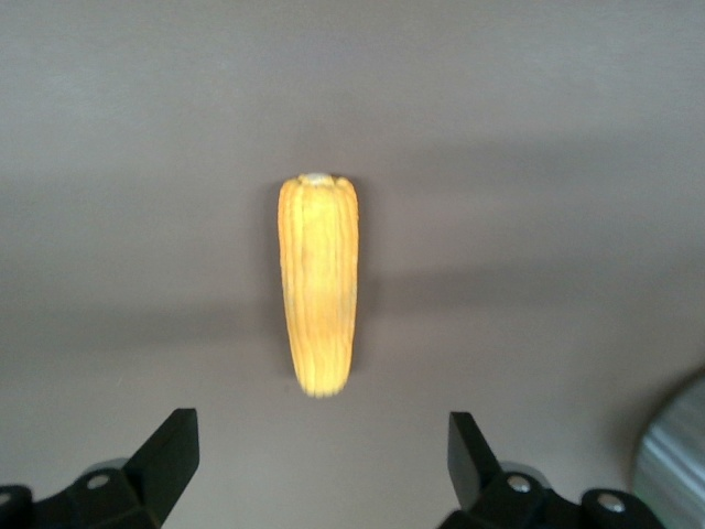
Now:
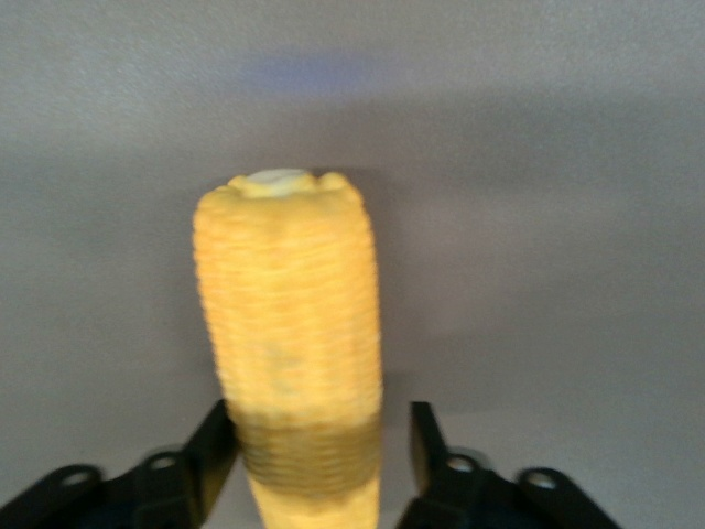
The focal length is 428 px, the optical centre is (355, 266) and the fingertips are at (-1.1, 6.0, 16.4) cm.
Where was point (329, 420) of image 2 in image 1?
[328, 292]
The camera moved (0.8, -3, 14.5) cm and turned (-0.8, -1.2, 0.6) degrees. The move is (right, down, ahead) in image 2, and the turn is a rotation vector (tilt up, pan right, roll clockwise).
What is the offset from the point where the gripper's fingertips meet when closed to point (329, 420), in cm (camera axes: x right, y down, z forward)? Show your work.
Match in image 1: (328, 292)
Lens distortion: small
With the camera's turn undone = (328, 292) rotated by (0.8, 1.2, -0.6) degrees = (337, 286)
Parallax in y = 286 - 420 = -134 px
Pixels from centre = 286 - 266 = 20 px
Depth = (focal length · move down - pixels from centre · move ahead) / parallax = (428 · (-3) - 20 · 14.5) / (-134) = (-1284 - 290) / (-134) = -1574 / (-134) = 11.7 cm
Right of the camera = (x - centre x) · depth / focal length = (329 - 355) · 11.7 / 428 = -0.7 cm
Down from the camera = (y - centre y) · depth / focal length = (420 - 266) · 11.7 / 428 = 4.2 cm
Offset = (right, down, depth) - fingertips = (-0.7, 4.2, 11.7) - (-1.1, 6.0, 16.4) = (0.4, -1.8, -4.7) cm
If I closed now, would that point be between the fingertips? no
